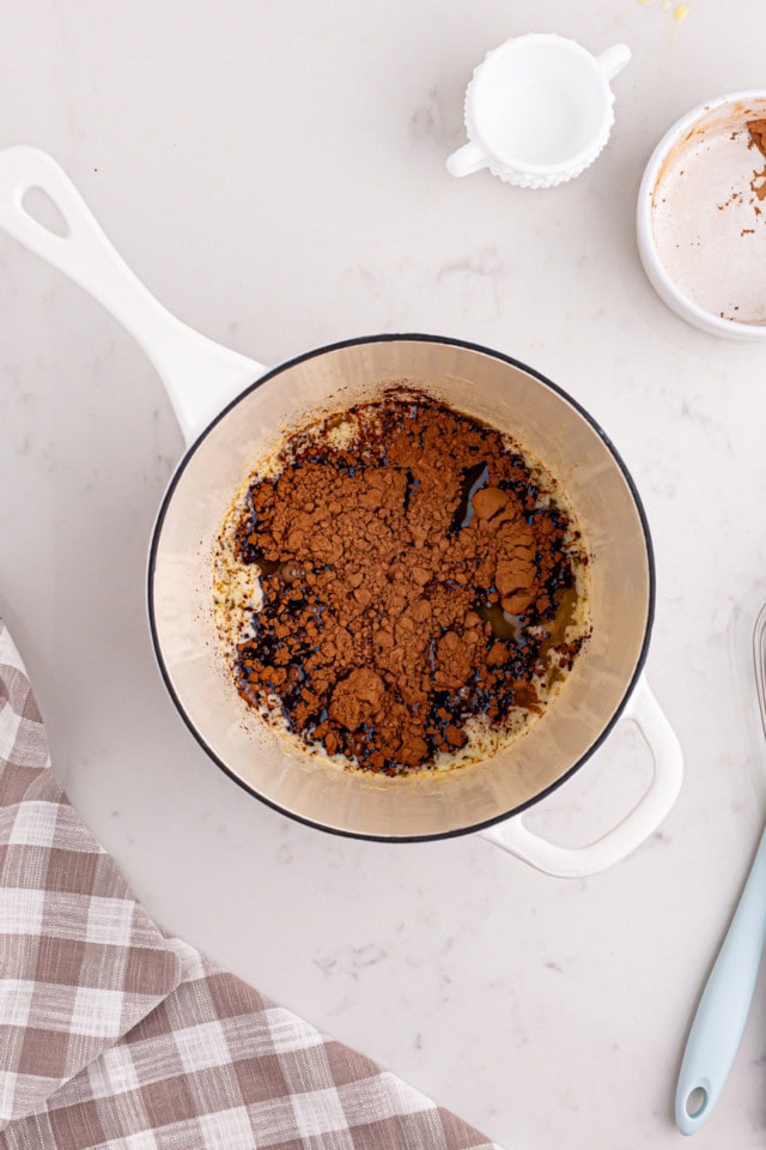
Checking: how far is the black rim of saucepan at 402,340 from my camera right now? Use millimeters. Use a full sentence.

Relative to the camera, the black rim of saucepan at 402,340 sits at a depth of 592 millimeters.

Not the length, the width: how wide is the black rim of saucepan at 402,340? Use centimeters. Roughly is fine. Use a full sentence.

The estimated width of the black rim of saucepan at 402,340 is 20 centimeters.

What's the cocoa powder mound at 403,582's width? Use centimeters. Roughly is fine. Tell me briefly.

The cocoa powder mound at 403,582 is roughly 15 centimeters across.

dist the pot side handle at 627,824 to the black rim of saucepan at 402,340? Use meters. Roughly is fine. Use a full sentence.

The distance of the pot side handle at 627,824 from the black rim of saucepan at 402,340 is about 0.21 meters.

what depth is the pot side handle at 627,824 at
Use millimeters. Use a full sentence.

The camera sees the pot side handle at 627,824 at a depth of 603 millimeters.

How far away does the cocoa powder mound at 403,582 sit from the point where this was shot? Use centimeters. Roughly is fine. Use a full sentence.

The cocoa powder mound at 403,582 has a depth from the camera of 65 centimeters.

